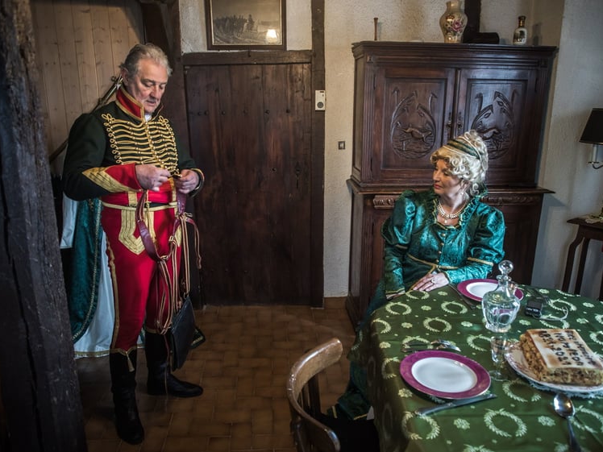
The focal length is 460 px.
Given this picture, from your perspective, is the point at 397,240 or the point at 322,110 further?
the point at 322,110

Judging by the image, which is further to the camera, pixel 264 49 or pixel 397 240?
pixel 264 49

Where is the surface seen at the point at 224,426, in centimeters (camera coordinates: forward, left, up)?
(218, 36, -94)

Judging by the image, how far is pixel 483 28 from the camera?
3116 millimetres

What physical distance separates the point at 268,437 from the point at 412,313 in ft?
3.31

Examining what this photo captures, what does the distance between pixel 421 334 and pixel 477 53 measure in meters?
2.08

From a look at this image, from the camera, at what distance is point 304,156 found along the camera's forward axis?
322 cm

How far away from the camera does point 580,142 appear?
2964mm

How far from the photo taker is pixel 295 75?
3.08 m

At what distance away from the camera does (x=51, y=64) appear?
9.67 ft

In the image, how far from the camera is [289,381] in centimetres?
118

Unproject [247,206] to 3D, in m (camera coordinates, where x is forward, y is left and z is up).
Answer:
(3.31, 0.38, 0.14)

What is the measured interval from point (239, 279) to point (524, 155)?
2162mm

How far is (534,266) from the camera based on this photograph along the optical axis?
3.29 meters

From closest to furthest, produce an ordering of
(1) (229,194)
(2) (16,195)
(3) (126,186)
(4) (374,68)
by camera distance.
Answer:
1. (2) (16,195)
2. (3) (126,186)
3. (4) (374,68)
4. (1) (229,194)

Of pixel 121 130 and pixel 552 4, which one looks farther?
pixel 552 4

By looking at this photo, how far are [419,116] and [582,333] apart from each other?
1.79 metres

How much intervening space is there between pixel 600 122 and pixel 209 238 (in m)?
2.61

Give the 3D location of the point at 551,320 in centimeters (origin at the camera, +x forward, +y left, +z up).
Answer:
(151, -82, -31)

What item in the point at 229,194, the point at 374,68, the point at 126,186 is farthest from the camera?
the point at 229,194

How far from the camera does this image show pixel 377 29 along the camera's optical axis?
305cm

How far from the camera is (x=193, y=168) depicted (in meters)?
2.27

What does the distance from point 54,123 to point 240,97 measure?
1.21 meters
